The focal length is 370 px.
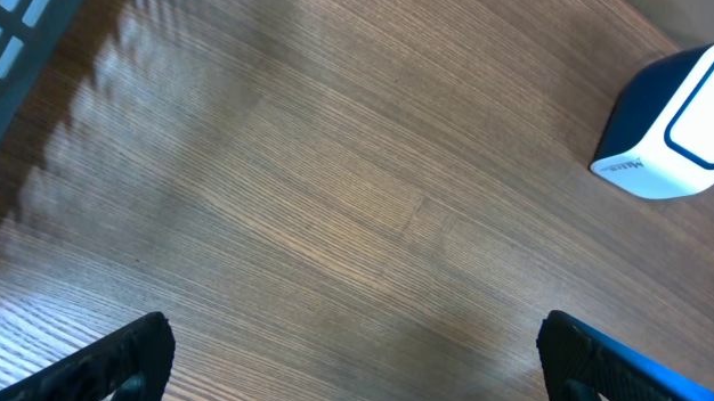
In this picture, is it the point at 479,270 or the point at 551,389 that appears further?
the point at 479,270

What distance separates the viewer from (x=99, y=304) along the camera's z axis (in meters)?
0.279

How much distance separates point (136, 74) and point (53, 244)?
14.2 cm

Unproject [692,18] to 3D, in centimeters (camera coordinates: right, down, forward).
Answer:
(36.6, -19.8, 40.0)

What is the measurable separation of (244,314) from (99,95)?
0.203m

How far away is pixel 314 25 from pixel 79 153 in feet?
0.687

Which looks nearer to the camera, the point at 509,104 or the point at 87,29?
the point at 87,29

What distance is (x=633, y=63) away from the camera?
38.5cm

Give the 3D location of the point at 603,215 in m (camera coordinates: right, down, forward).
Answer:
(0.254, 0.016, 0.377)

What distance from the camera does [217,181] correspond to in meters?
0.297

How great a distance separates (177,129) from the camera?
29.1 cm

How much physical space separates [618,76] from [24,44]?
1.654 feet

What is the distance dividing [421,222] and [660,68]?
25.7cm

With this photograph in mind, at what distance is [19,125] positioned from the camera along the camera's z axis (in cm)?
26.8

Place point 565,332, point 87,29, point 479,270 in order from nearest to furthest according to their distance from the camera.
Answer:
point 565,332
point 87,29
point 479,270

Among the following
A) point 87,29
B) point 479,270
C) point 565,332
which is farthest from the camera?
point 479,270

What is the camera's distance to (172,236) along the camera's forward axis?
0.290 m

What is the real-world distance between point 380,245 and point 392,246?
0.012m

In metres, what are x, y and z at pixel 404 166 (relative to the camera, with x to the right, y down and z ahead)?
(0.042, -0.030, 0.331)

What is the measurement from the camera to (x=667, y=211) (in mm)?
395

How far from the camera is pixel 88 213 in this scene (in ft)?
0.910

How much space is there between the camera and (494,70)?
35.0cm

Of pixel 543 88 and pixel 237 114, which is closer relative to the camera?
pixel 237 114
